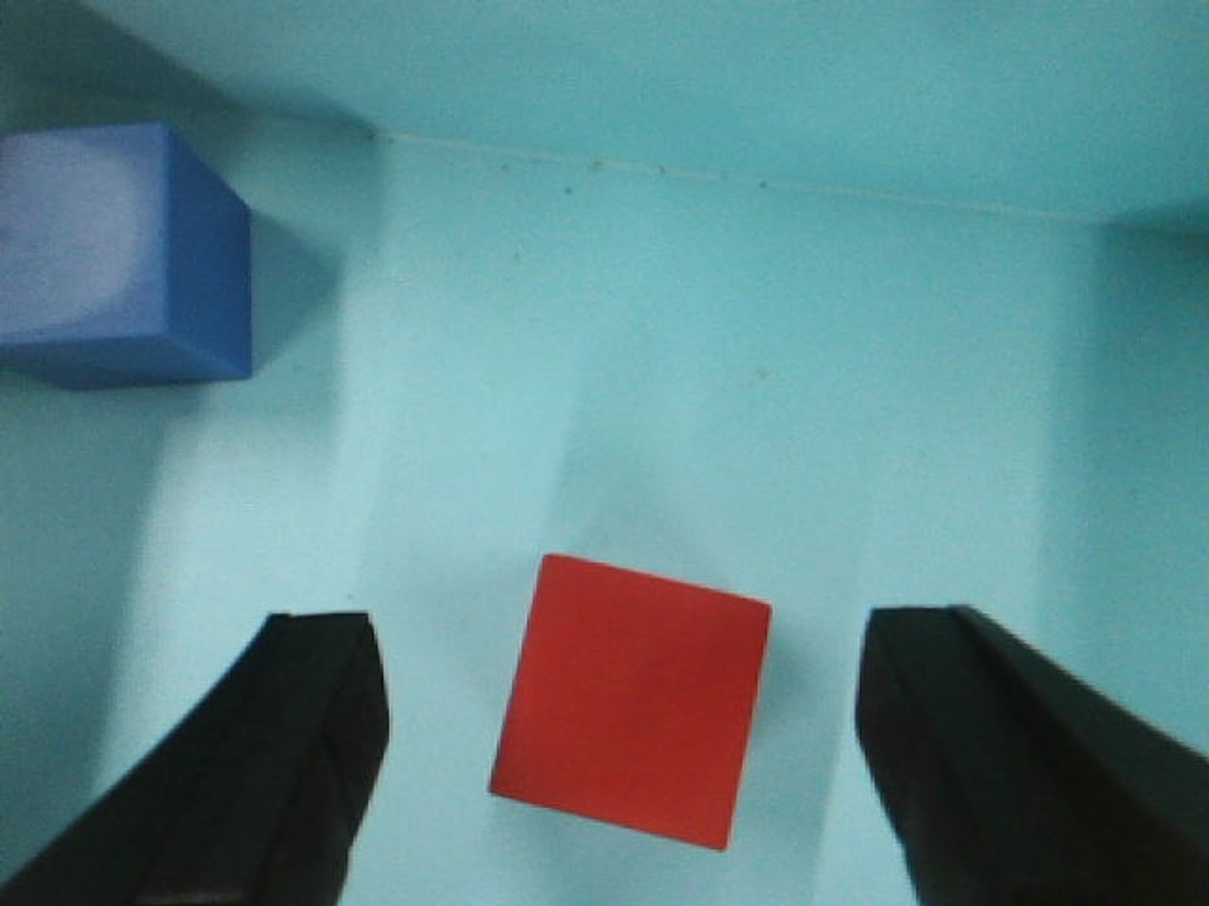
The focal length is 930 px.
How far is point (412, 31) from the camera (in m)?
0.154
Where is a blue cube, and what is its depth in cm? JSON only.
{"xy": [123, 234], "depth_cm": 15.3}
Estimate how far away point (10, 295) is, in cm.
15.0
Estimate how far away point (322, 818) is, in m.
0.091
